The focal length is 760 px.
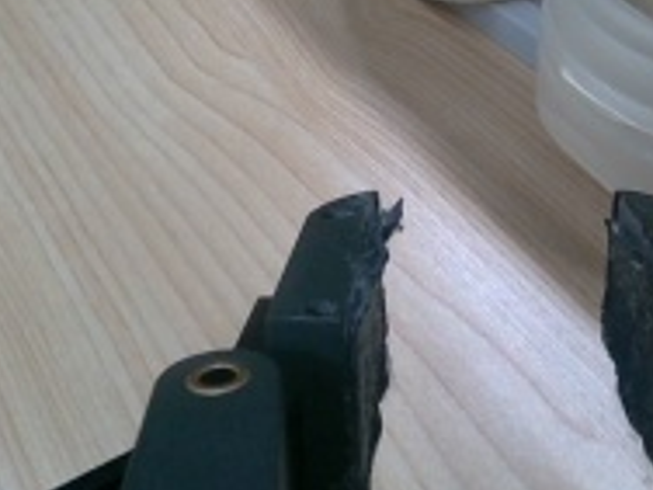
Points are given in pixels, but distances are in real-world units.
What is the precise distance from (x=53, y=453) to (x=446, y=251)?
103 mm

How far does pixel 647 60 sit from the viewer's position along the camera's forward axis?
0.122m

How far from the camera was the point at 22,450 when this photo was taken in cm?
19.1

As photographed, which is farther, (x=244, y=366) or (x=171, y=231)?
(x=171, y=231)

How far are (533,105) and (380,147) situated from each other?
1.73 inches

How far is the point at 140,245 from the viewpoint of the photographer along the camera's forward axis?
0.214m

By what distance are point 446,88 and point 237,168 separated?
0.208 ft

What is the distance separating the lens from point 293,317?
0.076 m

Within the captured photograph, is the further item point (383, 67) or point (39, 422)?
point (383, 67)

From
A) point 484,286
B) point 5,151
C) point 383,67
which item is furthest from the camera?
point 5,151

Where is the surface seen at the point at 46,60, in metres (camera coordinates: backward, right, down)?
(-0.267, -0.093, -0.062)

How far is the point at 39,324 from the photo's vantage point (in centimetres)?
20.9

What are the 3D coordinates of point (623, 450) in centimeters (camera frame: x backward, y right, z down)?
(-15.0, 6.1, 4.2)

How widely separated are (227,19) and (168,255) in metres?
0.090

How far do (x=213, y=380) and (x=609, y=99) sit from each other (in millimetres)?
93

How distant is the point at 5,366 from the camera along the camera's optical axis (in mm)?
205

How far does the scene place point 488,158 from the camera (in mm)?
197

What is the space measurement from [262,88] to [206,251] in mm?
57

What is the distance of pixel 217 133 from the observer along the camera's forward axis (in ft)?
0.748

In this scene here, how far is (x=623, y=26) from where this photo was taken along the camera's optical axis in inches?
4.89

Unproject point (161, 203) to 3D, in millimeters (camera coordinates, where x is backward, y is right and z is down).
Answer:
(-220, -45, -12)

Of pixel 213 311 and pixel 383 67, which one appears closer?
pixel 213 311

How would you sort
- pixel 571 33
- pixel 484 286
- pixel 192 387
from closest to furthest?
pixel 192 387 → pixel 571 33 → pixel 484 286
